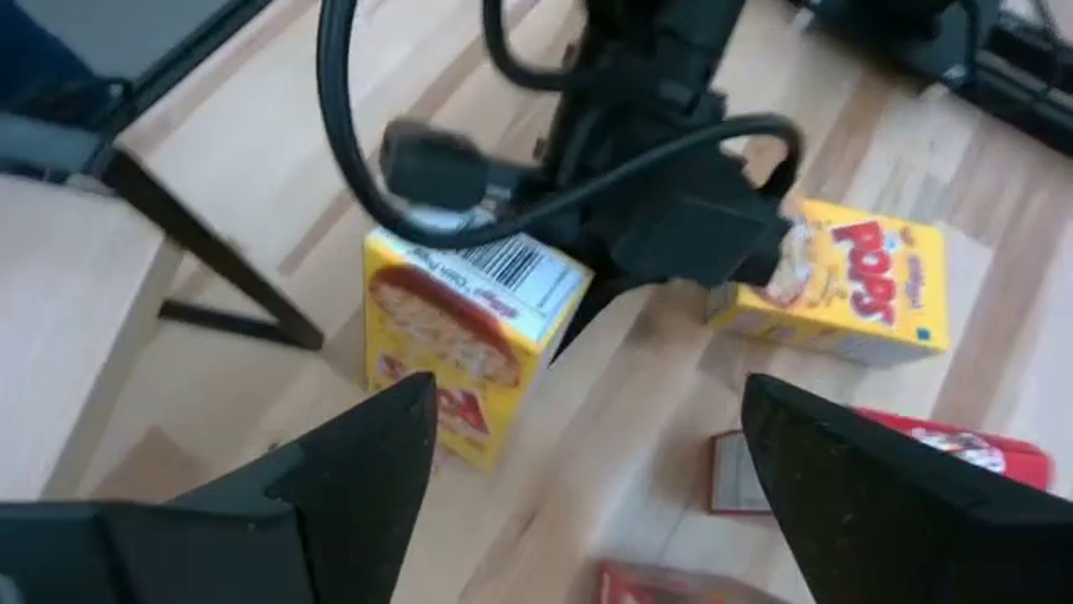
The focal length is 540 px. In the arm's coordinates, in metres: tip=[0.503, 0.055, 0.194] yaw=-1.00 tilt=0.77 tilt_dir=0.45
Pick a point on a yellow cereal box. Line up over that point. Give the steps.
Yellow cereal box: at (850, 302)
Spot straight below the gripper: (520, 481)
Offset right in the picture ≈ 0.170 m
Offset up in the picture ≈ 0.088 m
Picture right, in the arm's axes = (cos(yaw), sin(yaw)) = (cos(-1.00), sin(-1.00)) = (0.540, -0.841)
Picture up, in the arm's axes = (-sin(yaw), cos(yaw)) = (0.841, 0.540)
Move = offset right * picture right + offset up * picture up = 0.170 * (0.540, -0.841) + 0.088 * (0.841, 0.540) = (0.166, -0.095) m
Target = tip + move = (0.503, 0.055) + (0.166, -0.095) = (0.669, -0.040) m
Length of the move = sqrt(0.166^2 + (-0.095)^2) = 0.191 m
Already lined up (within 0.02 m)? 0.191 >= 0.02, so no
